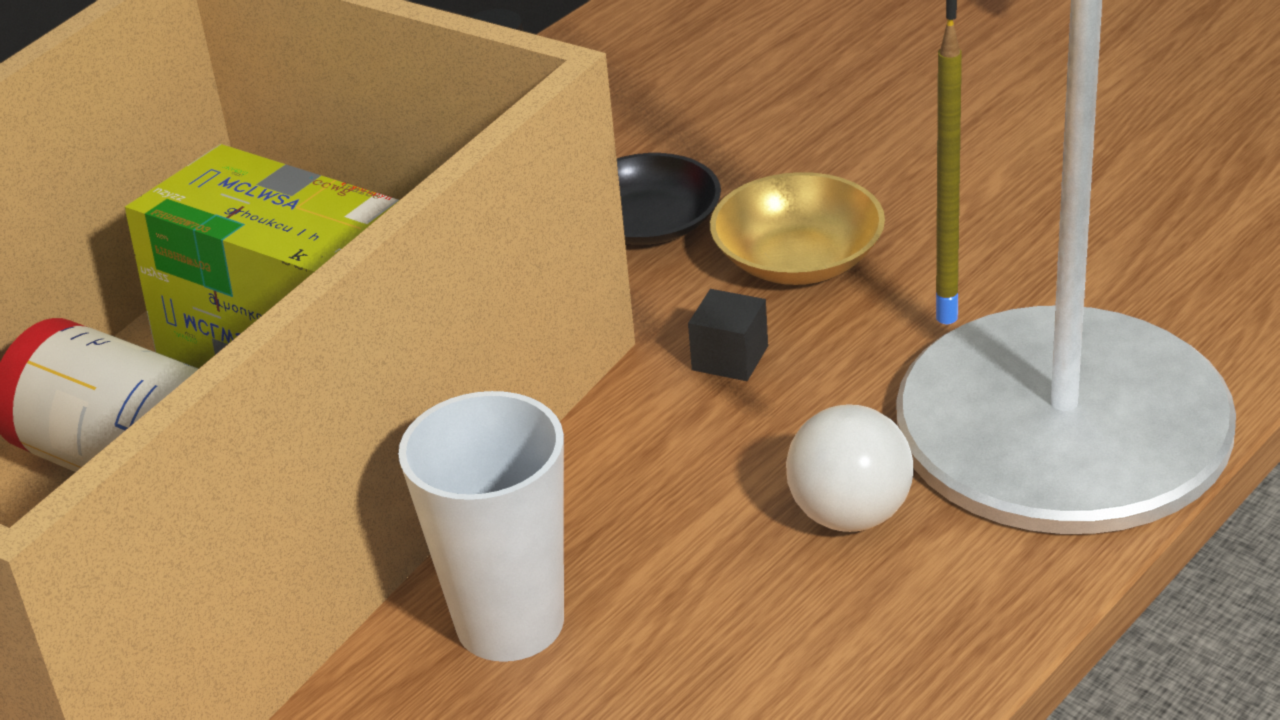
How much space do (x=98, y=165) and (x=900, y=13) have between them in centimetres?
51.4

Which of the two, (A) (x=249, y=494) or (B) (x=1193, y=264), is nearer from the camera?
(A) (x=249, y=494)

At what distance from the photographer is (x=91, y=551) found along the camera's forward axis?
789 millimetres

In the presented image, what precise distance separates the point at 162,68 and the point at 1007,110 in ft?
1.559

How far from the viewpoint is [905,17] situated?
1.336 m

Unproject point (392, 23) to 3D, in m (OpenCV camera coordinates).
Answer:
(-0.119, -0.162, 1.044)

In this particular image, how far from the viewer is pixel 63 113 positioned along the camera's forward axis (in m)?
1.058

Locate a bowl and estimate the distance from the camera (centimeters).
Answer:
(797, 226), 116.3 centimeters

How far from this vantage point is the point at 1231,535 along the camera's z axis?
2155 mm

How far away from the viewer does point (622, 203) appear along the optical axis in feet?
3.914

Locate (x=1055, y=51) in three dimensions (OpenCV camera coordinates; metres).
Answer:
(0.248, -0.184, 1.290)

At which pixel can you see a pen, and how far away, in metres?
(948, 176), 0.839 metres

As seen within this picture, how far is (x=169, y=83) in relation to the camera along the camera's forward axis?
1.116m

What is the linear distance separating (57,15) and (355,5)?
0.428 m

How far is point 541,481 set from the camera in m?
0.871

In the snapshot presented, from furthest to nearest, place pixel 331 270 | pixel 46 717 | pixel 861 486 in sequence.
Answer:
pixel 861 486
pixel 331 270
pixel 46 717

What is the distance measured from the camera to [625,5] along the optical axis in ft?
4.511

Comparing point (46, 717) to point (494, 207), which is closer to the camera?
point (46, 717)

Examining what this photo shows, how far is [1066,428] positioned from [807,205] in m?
0.227
